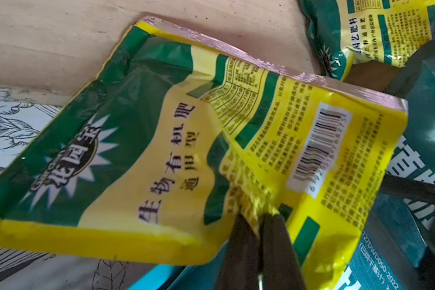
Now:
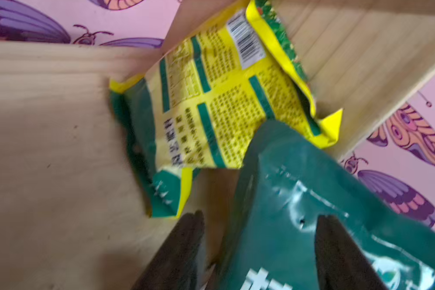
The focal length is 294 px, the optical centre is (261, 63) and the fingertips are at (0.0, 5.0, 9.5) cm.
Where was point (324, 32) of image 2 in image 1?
out of view
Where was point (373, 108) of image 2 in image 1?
out of view
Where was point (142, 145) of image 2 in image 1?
[325, 32]
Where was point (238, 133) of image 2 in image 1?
[407, 42]
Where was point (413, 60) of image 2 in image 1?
out of view
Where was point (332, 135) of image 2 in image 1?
out of view
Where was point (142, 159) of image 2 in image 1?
[321, 42]
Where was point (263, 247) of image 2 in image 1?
[407, 121]
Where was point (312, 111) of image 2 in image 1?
out of view
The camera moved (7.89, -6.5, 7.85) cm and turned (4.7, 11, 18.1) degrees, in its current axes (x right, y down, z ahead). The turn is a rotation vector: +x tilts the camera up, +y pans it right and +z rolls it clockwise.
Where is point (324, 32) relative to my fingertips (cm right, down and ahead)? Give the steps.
In image 1: out of view, so can't triangulate
Depth ≈ 17.7 cm
Right of the camera = (x - centre x) × depth / focal length = (324 - 261) × 17.7 / 294 = 3.8 cm
Down from the camera = (y - centre y) × depth / focal length = (32 - 63) × 17.7 / 294 = -1.9 cm
From the fingertips = (right, down, depth) - fingertips = (3.8, -1.9, 17.7) - (0.0, 5.0, 9.5) = (3.8, -6.9, 8.2) cm
If I closed now, would that point be between the fingertips? no
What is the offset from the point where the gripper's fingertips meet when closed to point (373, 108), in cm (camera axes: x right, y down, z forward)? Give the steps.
In image 1: out of view, so can't triangulate
Depth ≈ 16.2 cm
Right of the camera ≈ 6.2 cm
Down from the camera ≈ 2.3 cm
From the fingertips = (right, down, depth) - fingertips = (6.2, 2.3, 16.2) - (0.0, 5.0, 9.5) = (6.2, -2.7, 6.7) cm
If I closed now, would that point be between the fingertips? no
